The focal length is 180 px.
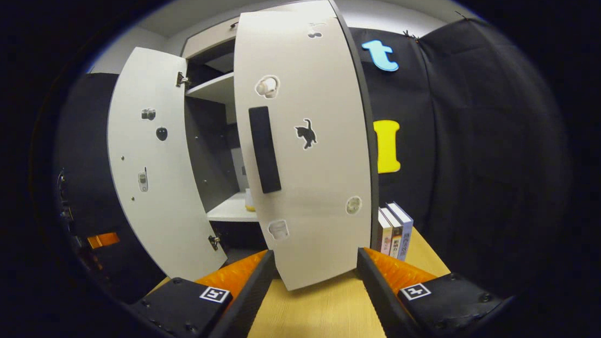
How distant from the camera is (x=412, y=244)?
22.32 inches

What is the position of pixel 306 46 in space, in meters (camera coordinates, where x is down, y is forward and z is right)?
(-0.300, 0.283, 0.007)

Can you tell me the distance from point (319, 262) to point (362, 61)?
3.302 ft

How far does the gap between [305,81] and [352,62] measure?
5.14 inches

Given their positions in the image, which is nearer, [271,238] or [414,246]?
[271,238]

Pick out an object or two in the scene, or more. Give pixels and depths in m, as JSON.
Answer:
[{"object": "shoe cabinet", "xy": [225, 137], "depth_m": 0.661}]

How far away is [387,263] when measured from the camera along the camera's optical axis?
0.09m

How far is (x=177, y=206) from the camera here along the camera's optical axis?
358 millimetres

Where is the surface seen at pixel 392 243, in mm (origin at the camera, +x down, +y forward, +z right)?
(266, 444, 288)

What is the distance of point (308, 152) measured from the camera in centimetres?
32.0

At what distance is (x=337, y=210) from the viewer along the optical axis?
1.165 ft

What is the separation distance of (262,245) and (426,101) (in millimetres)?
1185

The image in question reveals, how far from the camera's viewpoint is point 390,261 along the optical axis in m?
0.10

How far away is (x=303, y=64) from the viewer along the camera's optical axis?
289 millimetres

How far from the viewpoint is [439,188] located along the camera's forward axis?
775 mm

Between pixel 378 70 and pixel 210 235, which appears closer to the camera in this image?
pixel 210 235

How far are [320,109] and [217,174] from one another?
18.29 inches

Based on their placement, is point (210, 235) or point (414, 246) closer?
point (210, 235)
